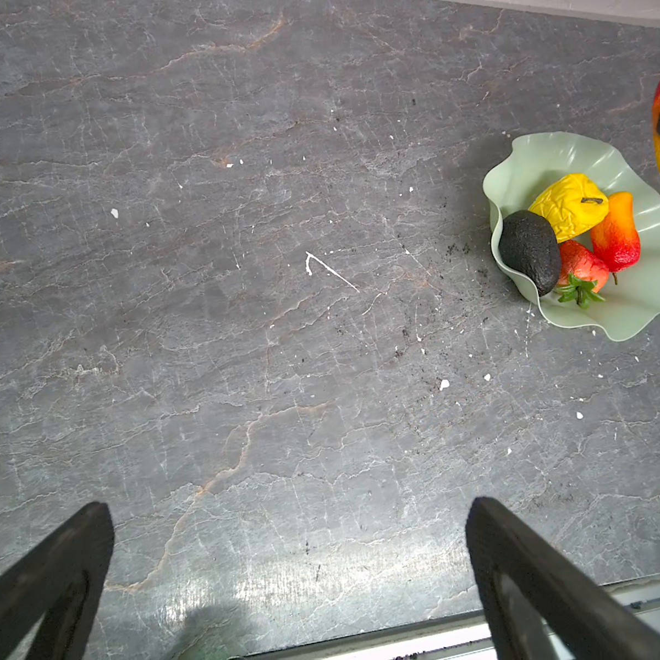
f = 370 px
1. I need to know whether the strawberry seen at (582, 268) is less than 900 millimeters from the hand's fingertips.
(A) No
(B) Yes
B
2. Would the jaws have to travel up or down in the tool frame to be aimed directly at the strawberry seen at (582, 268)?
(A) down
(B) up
A
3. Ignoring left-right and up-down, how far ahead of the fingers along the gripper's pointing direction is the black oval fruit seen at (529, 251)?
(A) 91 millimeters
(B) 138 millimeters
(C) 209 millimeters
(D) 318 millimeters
D
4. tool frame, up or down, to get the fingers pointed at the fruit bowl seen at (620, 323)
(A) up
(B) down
B
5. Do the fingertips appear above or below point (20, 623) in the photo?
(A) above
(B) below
A
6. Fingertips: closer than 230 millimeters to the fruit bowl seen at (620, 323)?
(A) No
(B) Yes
A
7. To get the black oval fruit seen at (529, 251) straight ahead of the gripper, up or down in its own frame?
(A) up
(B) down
B
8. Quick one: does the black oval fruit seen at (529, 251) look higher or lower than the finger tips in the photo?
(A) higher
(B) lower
A
